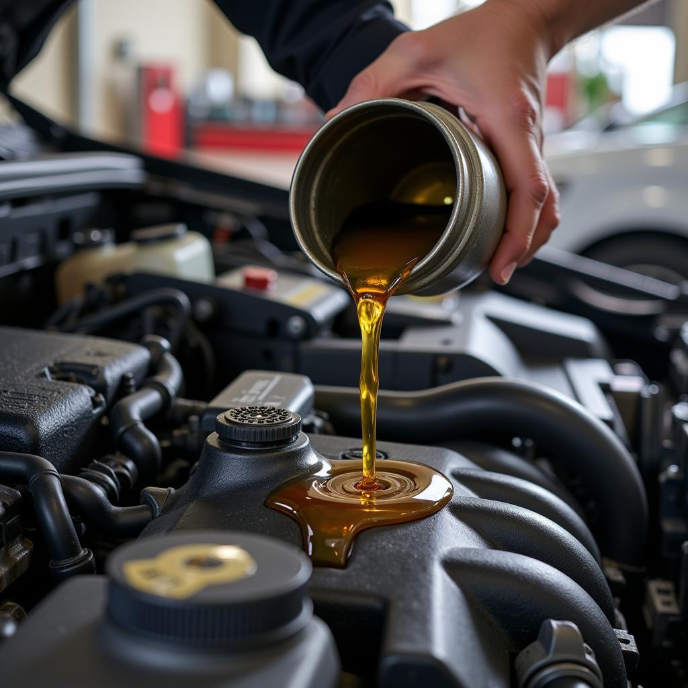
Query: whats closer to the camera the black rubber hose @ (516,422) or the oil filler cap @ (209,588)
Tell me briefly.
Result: Closer: the oil filler cap
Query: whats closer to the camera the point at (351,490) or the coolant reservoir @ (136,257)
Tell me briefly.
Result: Closer: the point at (351,490)
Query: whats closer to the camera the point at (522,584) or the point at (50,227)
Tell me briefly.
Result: Closer: the point at (522,584)
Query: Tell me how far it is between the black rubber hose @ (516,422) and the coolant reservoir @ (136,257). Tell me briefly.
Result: Straight line: 45.2cm.
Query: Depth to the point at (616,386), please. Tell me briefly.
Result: It's about 127.8cm away.
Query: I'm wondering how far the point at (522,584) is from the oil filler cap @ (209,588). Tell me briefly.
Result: Estimated: 20.5cm.
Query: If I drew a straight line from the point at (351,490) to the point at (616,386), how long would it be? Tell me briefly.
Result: roughly 50.7cm
